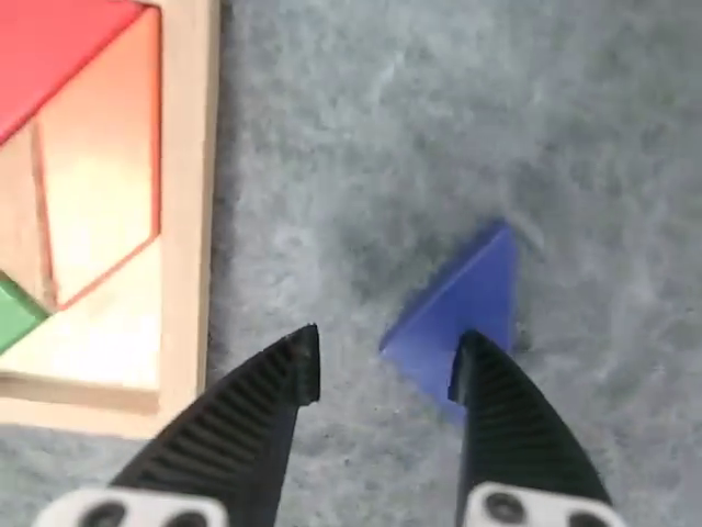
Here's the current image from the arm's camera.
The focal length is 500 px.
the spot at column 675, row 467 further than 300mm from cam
Nope
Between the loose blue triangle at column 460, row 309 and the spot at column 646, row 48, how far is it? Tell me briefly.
I get 71mm.
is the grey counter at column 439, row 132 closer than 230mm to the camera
Yep
